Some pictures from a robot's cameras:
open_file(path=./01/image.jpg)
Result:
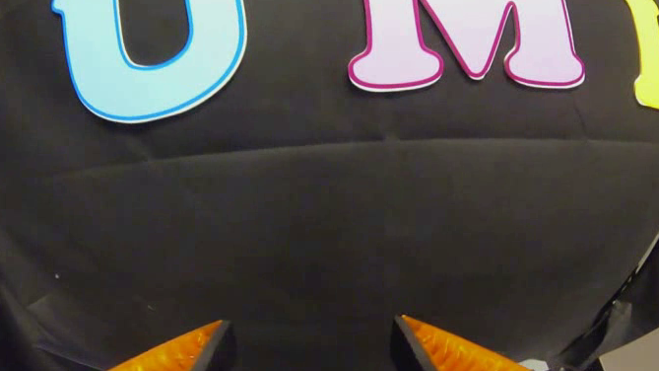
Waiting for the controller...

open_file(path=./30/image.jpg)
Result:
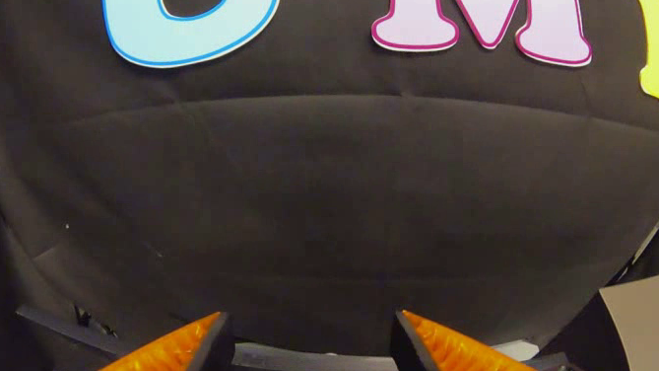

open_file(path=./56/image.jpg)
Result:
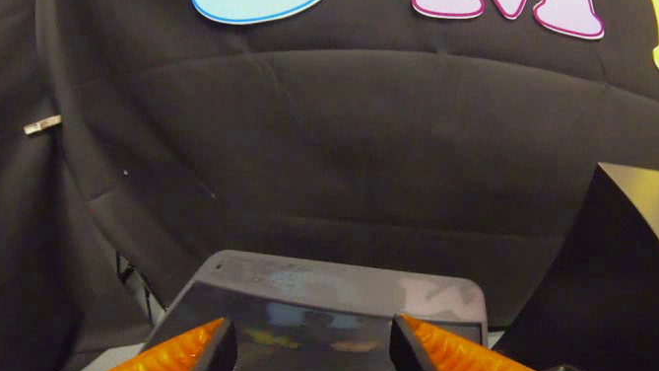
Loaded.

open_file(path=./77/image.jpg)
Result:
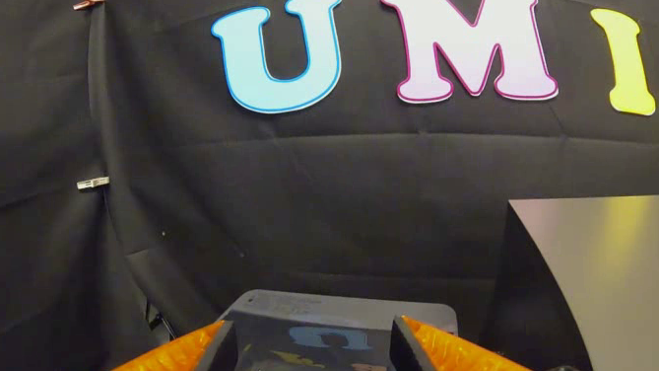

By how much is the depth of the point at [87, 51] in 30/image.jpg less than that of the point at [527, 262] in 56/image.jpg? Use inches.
9.8 inches

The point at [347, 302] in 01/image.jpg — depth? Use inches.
around 19.5 inches

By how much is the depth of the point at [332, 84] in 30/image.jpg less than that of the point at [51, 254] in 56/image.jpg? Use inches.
14.2 inches

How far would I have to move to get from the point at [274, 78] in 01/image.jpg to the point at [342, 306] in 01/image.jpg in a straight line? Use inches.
around 16.0 inches

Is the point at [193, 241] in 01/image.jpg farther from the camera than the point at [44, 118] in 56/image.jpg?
no

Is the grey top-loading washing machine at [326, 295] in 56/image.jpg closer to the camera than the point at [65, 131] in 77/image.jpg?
yes

